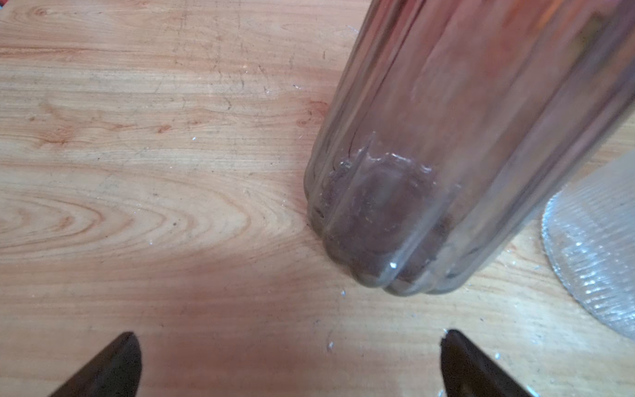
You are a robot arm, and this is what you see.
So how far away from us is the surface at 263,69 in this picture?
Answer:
Maybe 9.5in.
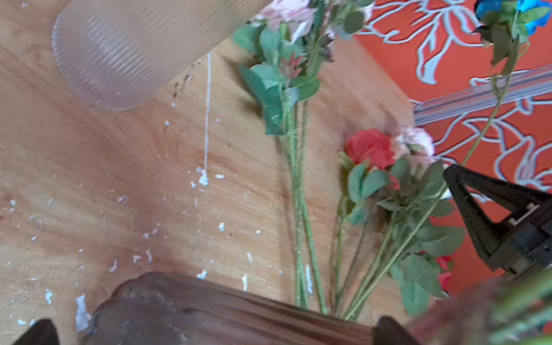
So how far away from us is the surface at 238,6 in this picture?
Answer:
Maybe 7.1in.
